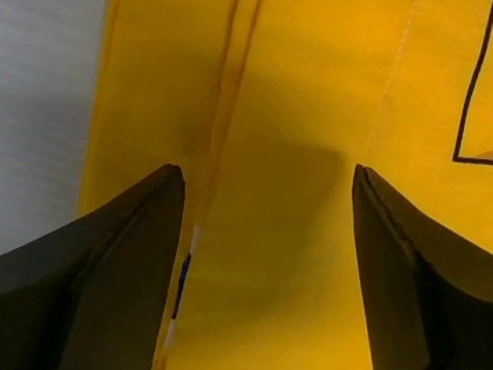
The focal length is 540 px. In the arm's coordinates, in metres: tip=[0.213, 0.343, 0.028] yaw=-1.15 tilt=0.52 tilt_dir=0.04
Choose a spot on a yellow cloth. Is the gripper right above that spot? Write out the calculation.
Yellow cloth: pixel (306, 15)
Going straight down, the gripper lands at: (261, 166)
Gap right in the picture ≈ 0.013 m
Gap up in the picture ≈ 0.044 m
Picture right, in the arm's axes = (cos(yaw), sin(yaw)) = (cos(-1.15), sin(-1.15)) = (0.408, -0.913)
Picture up, in the arm's axes = (-sin(yaw), cos(yaw)) = (0.913, 0.408)
Move = gap right * picture right + gap up * picture up = 0.013 * (0.408, -0.913) + 0.044 * (0.913, 0.408) = (0.045, 0.006) m
Goal = tip + move = (0.213, 0.343) + (0.045, 0.006) = (0.258, 0.349) m
Distance to move = sqrt(0.045^2 + 0.006^2) = 0.045 m
Lined up (within 0.02 m)? 0.045 >= 0.02, so no
